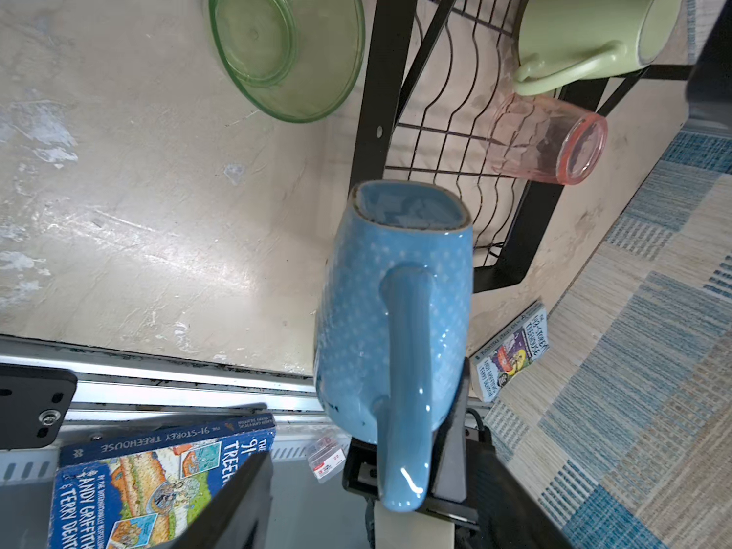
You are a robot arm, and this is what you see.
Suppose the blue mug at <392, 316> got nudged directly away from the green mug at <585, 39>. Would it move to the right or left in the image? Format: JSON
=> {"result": "left"}
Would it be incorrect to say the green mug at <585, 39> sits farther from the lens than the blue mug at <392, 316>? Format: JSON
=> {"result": "no"}
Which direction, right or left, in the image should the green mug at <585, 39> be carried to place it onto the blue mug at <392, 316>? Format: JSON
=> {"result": "left"}
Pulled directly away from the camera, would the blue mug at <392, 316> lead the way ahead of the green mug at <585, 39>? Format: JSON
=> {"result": "no"}
